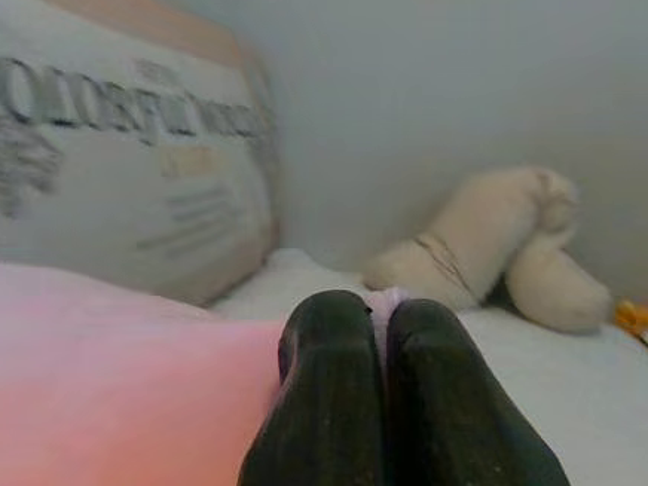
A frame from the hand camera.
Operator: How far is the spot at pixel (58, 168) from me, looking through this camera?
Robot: Roughly 60.4 centimetres
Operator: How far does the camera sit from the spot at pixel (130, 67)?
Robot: Roughly 75.9 centimetres
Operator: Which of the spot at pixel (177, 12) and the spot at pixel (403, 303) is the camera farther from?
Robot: The spot at pixel (177, 12)
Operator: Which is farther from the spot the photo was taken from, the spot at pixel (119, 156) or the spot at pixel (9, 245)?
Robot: The spot at pixel (119, 156)
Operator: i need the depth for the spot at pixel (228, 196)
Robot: Roughly 98.5 centimetres
